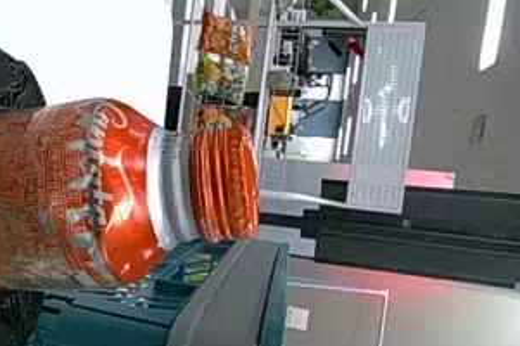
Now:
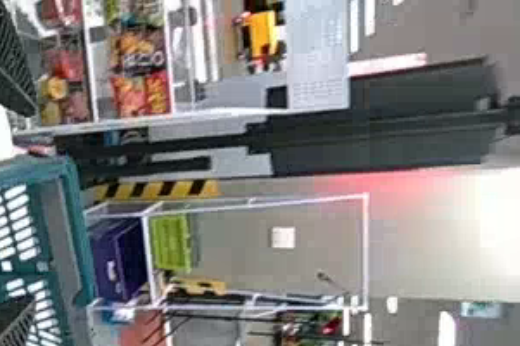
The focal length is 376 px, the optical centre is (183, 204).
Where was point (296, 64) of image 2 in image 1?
[359, 166]
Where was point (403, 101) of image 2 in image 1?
[452, 218]
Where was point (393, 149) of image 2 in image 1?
[435, 259]
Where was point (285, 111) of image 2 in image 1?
[342, 205]
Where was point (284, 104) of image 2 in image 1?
[343, 198]
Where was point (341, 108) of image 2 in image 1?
[394, 212]
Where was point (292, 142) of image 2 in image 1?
[345, 235]
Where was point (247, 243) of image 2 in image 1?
hidden
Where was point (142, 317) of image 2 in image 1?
out of view
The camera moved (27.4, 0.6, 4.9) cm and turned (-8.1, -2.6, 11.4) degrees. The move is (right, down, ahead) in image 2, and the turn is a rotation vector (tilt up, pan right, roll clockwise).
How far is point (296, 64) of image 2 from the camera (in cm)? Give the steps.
In image 1: (359, 166)
Lens distortion: small
With the camera's turn undone = (359, 166) rotated by (8.1, 2.6, -11.4) degrees = (369, 72)
Shift in x = 369 - 296 = 73 px
Pixels from centre = 369 - 183 = 186 px
Depth = (focal length · move right - pixels from centre · move ahead) / shift = (376 · 27.4 - 186 · 4.9) / 73 = (10302.4 - 911.4) / 73 = 9391 / 73 = 128.6 cm
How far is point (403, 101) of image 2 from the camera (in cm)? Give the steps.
In image 1: (452, 218)
Lens distortion: small
With the camera's turn undone = (452, 218) rotated by (8.1, 2.6, -11.4) degrees = (475, 106)
Shift in x = 475 - 403 = 72 px
Pixels from centre = 475 - 183 = 292 px
Depth = (focal length · move right - pixels from centre · move ahead) / shift = (376 · 27.4 - 292 · 4.9) / 72 = (10302.4 - 1430.8) / 72 = 8871.6 / 72 = 123.2 cm
